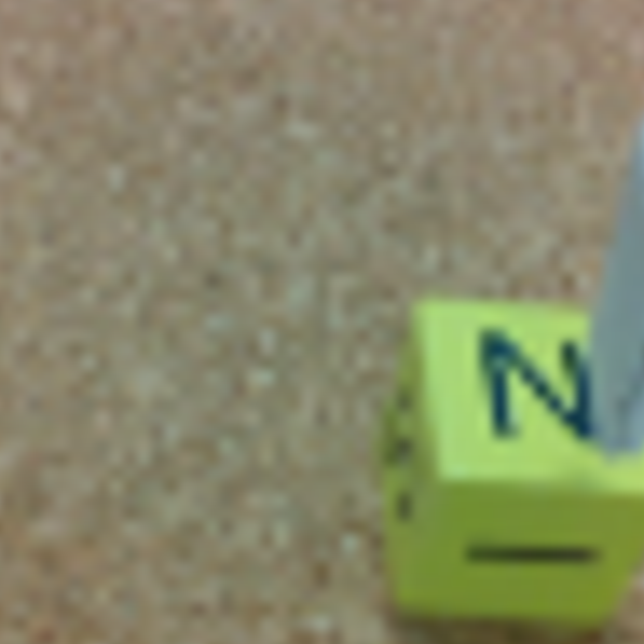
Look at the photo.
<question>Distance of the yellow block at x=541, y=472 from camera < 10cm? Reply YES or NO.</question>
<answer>NO</answer>
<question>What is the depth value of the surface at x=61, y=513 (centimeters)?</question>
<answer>Around 21.7cm</answer>
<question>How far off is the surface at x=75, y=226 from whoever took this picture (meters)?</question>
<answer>Around 0.259m</answer>
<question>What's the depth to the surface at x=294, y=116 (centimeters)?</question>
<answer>Around 29.1cm</answer>
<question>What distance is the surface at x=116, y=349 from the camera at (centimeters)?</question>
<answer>Around 24.1cm</answer>
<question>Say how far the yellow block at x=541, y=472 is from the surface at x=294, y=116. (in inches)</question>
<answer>Around 4.6in</answer>
